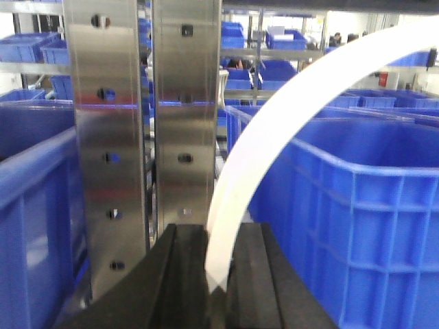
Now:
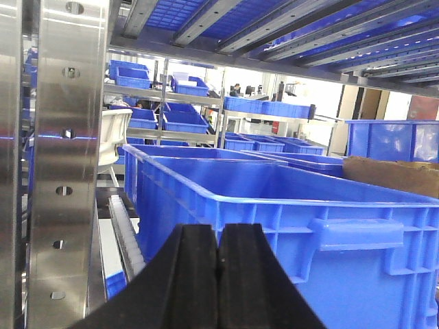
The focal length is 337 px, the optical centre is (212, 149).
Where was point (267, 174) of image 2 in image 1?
[388, 134]
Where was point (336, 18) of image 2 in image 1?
out of view
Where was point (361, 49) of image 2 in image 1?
out of view
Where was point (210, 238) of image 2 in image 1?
on the gripper
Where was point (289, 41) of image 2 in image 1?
out of view
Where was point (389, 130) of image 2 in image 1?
out of view
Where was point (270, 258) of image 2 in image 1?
on the gripper
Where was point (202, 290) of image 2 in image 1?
on the gripper
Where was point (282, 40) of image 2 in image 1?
out of view
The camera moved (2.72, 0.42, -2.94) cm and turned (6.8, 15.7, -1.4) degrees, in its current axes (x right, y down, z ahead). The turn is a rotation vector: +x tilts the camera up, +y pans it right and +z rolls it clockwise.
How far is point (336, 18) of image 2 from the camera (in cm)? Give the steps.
Same point in image 1: out of view, so can't triangulate
Estimated depth ≈ 77.8 cm
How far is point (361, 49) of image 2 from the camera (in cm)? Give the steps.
Same point in image 1: out of view, so can't triangulate
Estimated depth ≈ 96.6 cm
